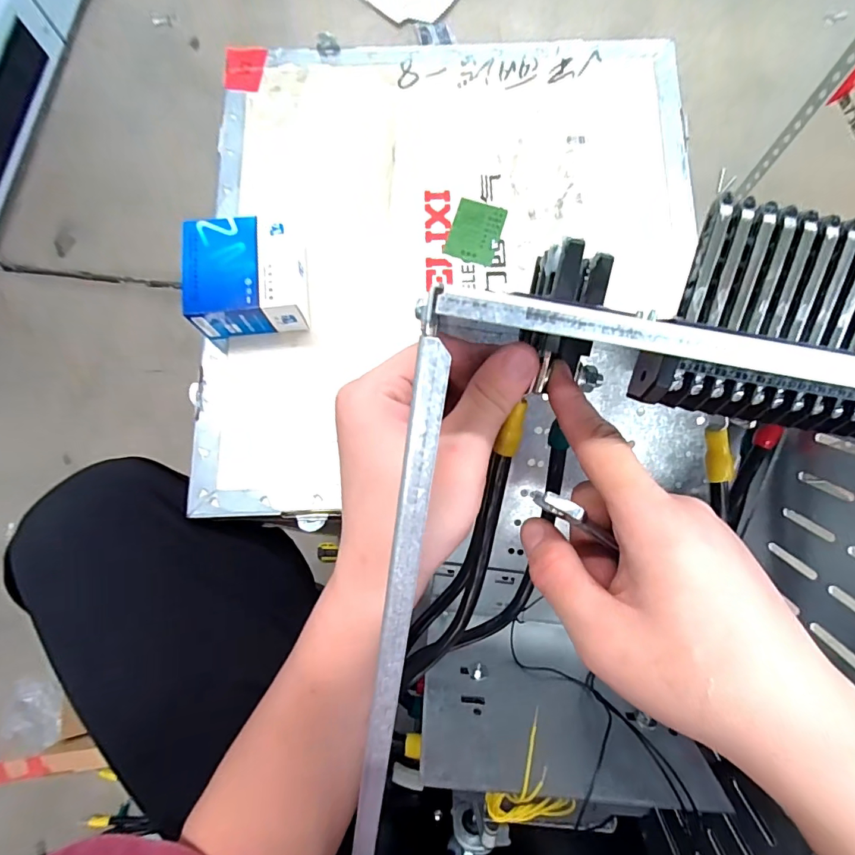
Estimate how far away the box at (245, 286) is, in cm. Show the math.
Edges: (181, 281), (308, 281)
Physical span ~ 10.3 cm
Apparent span = 308 - 181 = 127 px
Focal length ~ 450 px
Depth = focal length * physical span / apparent span = 450 * 10.3 / 127 = 36.5 cm
